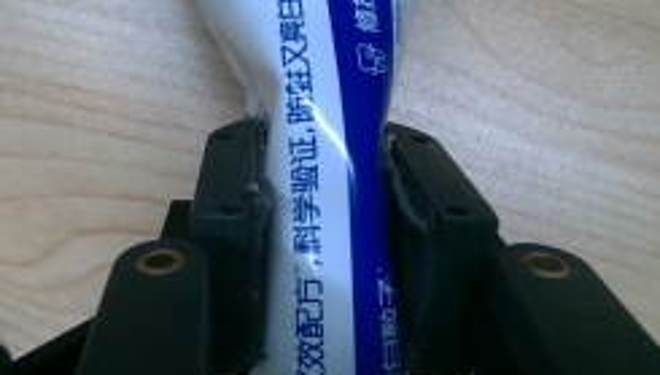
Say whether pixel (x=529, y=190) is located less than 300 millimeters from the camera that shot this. yep
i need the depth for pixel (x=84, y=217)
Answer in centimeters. 11.5
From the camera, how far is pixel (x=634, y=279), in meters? 0.126
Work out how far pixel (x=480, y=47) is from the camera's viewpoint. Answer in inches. 5.1
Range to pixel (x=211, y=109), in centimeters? 12.0
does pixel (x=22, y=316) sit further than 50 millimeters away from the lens yep
